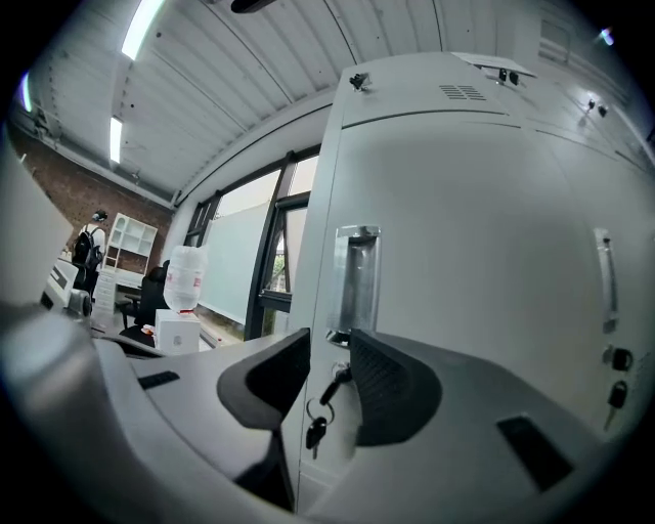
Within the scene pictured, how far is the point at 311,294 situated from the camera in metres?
0.146

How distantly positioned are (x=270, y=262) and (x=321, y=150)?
3.895 ft

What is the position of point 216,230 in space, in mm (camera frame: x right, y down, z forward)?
(-1708, -386, 1992)

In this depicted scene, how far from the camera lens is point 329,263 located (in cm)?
14.7

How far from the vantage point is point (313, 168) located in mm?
1451

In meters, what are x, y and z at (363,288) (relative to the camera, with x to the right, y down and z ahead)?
(0.028, 0.027, 0.127)

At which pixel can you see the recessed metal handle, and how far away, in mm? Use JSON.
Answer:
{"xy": [357, 281], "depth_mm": 131}

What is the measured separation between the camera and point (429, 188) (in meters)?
0.123

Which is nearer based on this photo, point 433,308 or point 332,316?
point 433,308

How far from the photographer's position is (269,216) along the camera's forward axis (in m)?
1.309

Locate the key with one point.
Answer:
[337, 382]

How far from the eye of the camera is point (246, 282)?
135.9cm

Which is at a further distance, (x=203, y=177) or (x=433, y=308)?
(x=203, y=177)

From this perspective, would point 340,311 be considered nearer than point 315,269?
Yes

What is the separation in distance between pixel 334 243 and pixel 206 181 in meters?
3.196

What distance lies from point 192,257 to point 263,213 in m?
0.844

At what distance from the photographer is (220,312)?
1443mm

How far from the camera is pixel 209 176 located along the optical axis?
203.4 cm

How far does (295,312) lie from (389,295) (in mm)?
92
